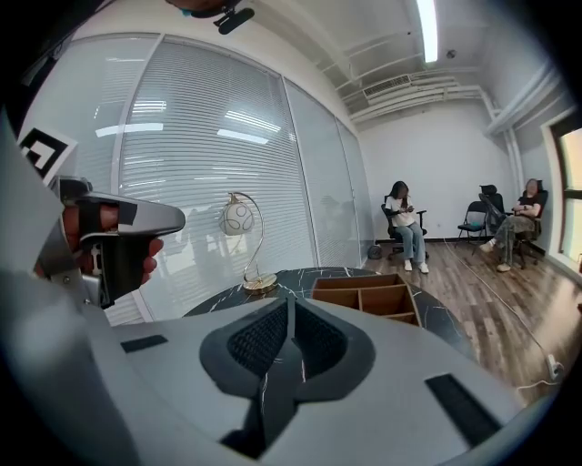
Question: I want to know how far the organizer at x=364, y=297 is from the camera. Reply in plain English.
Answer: It's roughly 23 centimeters from the lens.

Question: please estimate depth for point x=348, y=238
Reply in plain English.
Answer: Looks like 159 centimeters.

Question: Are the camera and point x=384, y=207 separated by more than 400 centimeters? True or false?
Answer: False

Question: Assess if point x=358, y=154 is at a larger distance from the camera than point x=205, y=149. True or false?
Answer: True

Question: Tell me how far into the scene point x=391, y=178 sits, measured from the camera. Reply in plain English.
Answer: Point x=391, y=178 sits about 233 centimeters away.

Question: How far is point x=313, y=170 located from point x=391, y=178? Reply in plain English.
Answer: Somewhere around 227 centimeters.

